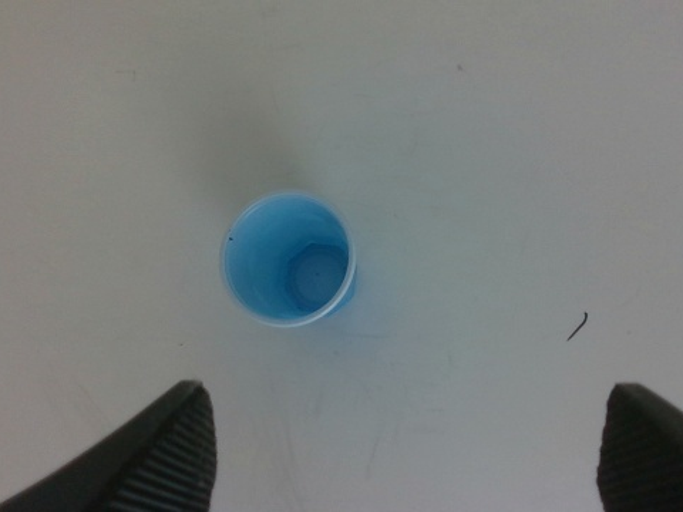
As for the point at (404, 407) and the point at (61, 91), the farther away is the point at (61, 91).
In this image, the depth of the point at (49, 167) is roughly 45.3 cm.
The depth of the cup located at (290, 259) is 41.0 cm.
Measured in 3D, the distance from the point at (61, 91) to the cup located at (290, 259) is 20.5 cm.
The range from the camera to the point at (389, 414) is 39.4 cm.
